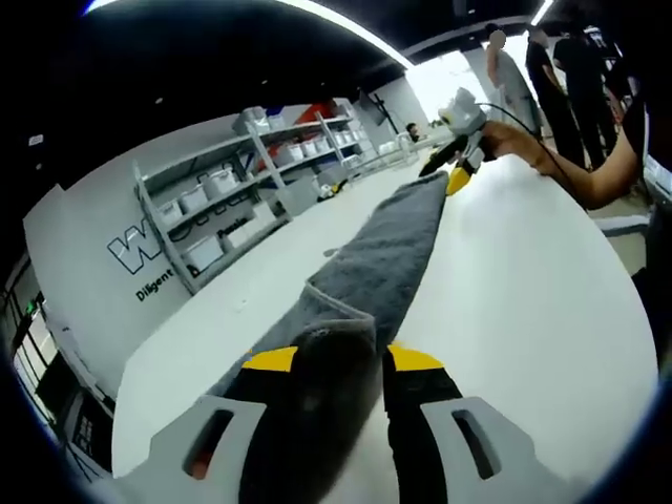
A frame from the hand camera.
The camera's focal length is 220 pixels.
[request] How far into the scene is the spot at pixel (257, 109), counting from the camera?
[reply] 2472 mm.
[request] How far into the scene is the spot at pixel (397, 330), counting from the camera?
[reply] 186 mm.
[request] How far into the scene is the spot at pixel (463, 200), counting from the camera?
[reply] 366 mm.
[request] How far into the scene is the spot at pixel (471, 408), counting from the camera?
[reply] 70 mm.
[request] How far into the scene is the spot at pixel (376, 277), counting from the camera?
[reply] 263 mm.
